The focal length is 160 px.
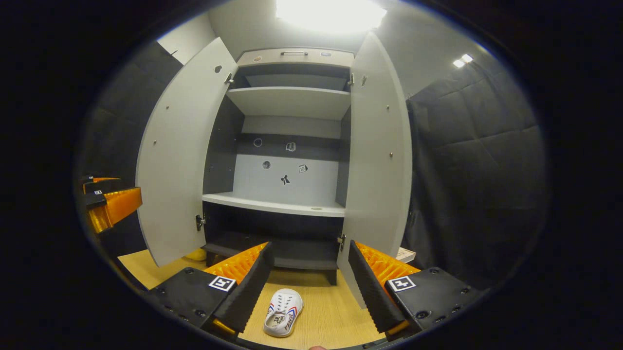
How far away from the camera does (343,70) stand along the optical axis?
0.486 m

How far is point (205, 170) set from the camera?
0.428 m

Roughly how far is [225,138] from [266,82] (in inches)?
14.63

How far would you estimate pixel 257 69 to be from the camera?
18.83 inches

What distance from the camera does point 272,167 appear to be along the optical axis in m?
0.690

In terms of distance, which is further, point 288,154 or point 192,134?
point 288,154

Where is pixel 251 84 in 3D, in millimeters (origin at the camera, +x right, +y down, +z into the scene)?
(-301, -533, 593)

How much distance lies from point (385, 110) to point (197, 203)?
55.3cm

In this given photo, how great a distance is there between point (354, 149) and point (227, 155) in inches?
19.68

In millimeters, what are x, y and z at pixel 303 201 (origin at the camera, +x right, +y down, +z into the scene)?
(-41, 117, 701)

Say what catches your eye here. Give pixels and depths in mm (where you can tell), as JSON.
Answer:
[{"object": "pale wooden floor", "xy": [335, 315]}, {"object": "tall grey two-door shoe cabinet", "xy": [287, 146], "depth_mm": 696}]

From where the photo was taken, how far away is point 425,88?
0.718 m

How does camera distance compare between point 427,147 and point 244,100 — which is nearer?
point 244,100

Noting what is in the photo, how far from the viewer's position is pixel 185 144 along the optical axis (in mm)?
306

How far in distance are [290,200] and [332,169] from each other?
0.248 m

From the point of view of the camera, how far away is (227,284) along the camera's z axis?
0.193ft

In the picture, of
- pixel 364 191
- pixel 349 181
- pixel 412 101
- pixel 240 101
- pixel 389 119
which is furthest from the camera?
pixel 412 101

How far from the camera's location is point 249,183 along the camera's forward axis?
2.237 ft
